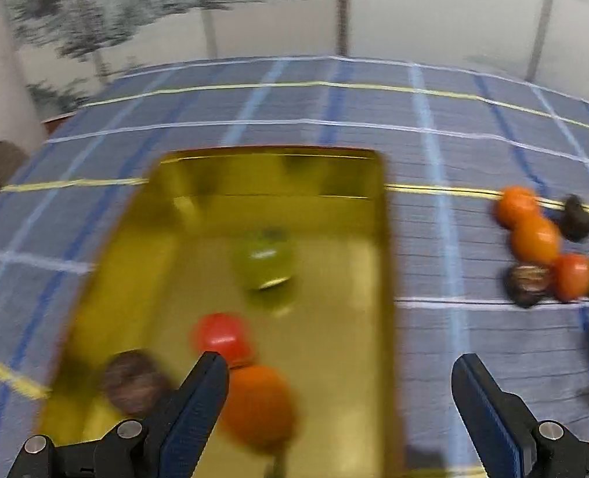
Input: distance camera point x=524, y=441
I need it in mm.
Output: Somewhere near 58 mm.
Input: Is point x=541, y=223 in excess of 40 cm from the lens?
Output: no
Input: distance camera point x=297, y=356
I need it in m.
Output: Maybe 0.198 m.
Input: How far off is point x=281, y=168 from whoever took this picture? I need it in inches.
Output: Close to 10.5 in.
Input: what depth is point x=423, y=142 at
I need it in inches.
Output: Looks like 13.1 in.
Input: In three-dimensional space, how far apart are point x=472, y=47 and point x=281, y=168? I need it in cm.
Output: My estimate is 75.2 cm.
